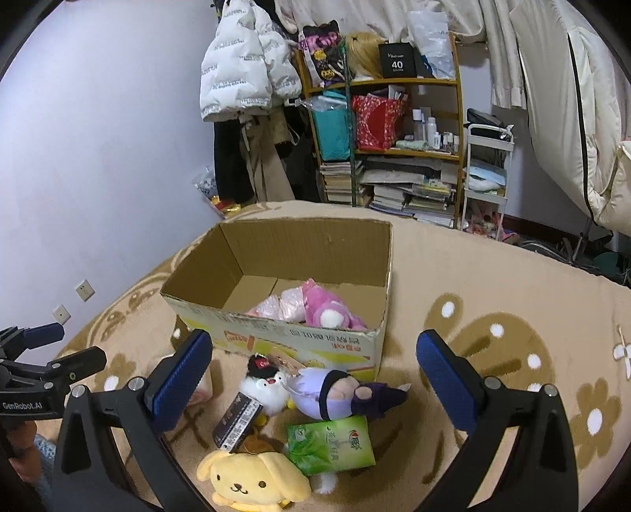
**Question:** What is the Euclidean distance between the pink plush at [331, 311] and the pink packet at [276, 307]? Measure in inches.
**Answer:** Around 4.6 in, point to point.

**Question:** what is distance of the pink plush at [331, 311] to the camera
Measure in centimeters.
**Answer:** Its depth is about 19.5 cm.

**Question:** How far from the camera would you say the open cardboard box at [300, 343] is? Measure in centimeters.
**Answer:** I'd say 20.2 cm.

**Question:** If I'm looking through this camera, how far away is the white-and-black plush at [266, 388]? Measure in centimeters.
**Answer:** Estimated at 21.9 cm.

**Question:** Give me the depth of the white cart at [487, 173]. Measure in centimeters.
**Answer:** Roughly 76.7 cm from the viewpoint.

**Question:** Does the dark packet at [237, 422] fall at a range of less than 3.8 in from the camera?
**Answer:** no

